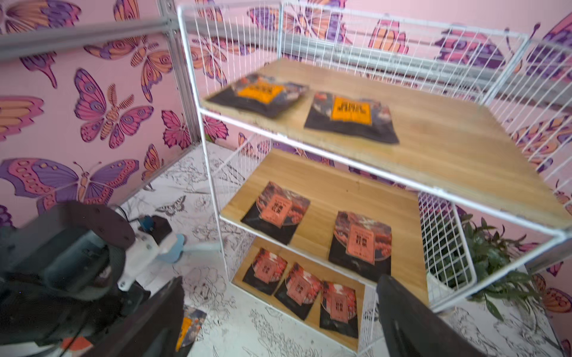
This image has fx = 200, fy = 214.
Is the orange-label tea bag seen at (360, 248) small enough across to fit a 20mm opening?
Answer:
No
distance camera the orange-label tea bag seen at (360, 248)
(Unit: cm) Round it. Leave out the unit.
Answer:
28
